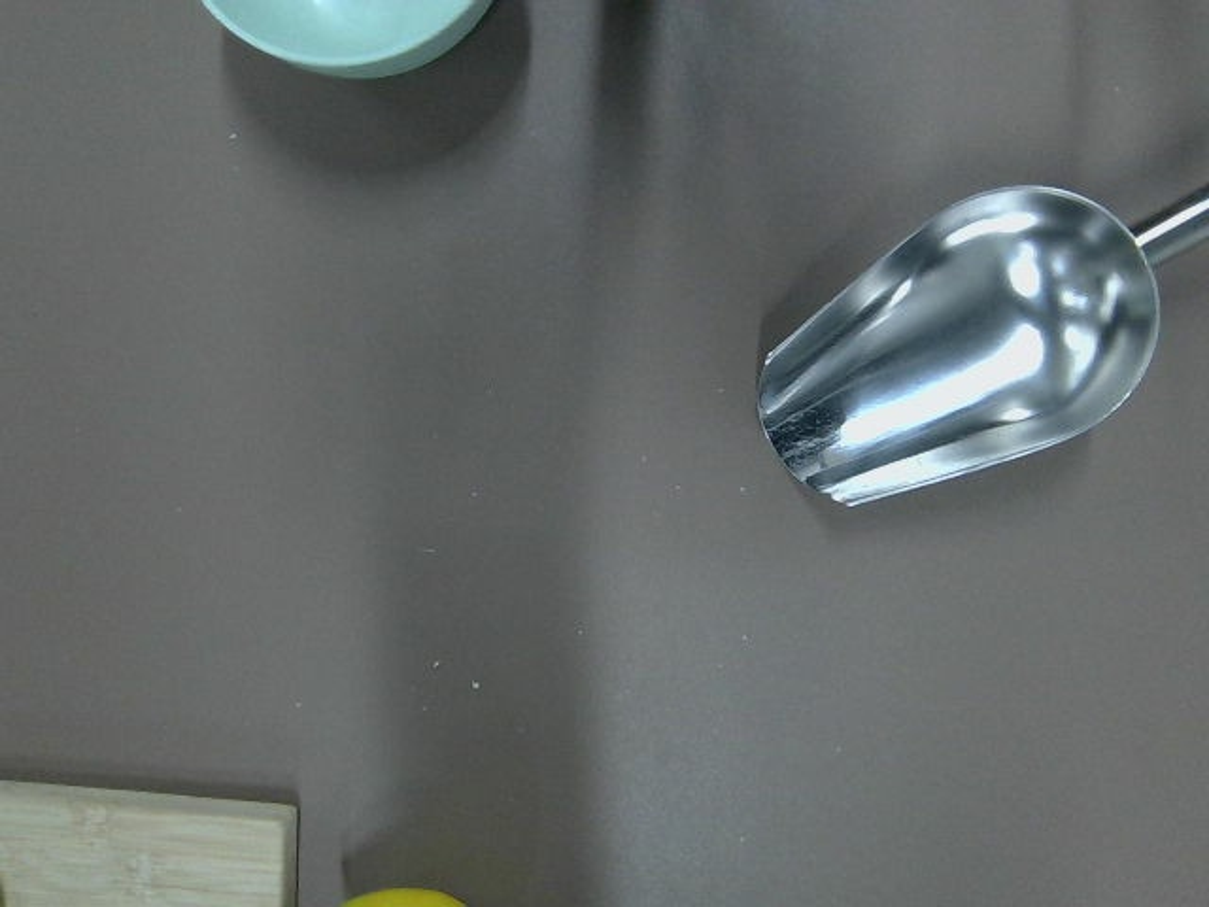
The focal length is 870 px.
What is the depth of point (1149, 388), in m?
0.358
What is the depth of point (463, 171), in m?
0.375
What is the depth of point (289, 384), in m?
0.382
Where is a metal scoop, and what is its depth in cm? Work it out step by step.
Pixel: (1002, 331)
Edges: (952, 206), (1033, 449)
Size in pixels = √((1033 − 952)² + (449 − 206)²) = 256 px
True size ≈ 9.9 cm
Distance = focal length × true size ÷ size in pixels = 870 × 9.9 ÷ 256 = 33.6 cm
